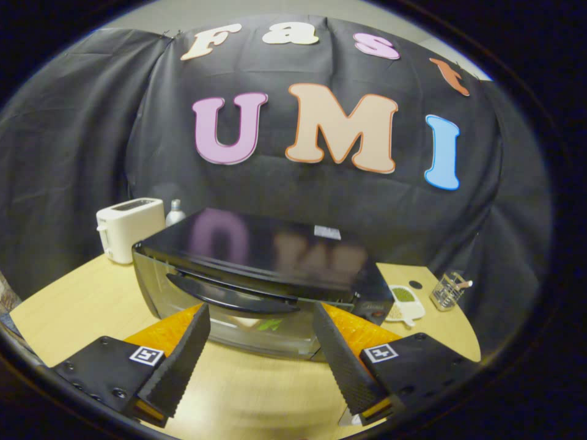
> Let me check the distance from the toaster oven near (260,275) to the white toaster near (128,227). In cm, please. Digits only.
42.1
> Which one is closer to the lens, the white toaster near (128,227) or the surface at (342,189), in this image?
white toaster near (128,227)
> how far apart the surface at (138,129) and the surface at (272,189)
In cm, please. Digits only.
66.8
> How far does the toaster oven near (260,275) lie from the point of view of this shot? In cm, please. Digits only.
18.7
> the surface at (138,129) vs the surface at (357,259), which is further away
surface at (138,129)
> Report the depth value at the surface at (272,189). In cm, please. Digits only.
64.7
